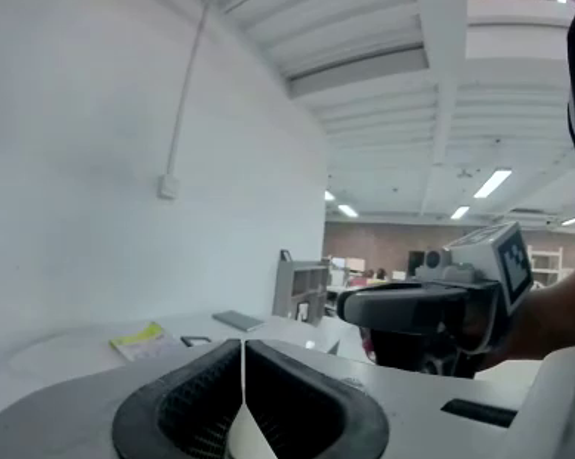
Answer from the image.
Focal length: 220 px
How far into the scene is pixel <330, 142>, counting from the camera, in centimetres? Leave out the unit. 300.8
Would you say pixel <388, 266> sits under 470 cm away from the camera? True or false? false
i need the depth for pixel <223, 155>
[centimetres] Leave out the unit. 116.0
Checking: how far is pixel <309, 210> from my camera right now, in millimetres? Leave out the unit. 2258
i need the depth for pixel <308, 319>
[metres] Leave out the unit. 2.200
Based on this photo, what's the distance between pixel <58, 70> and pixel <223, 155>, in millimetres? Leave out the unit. 868
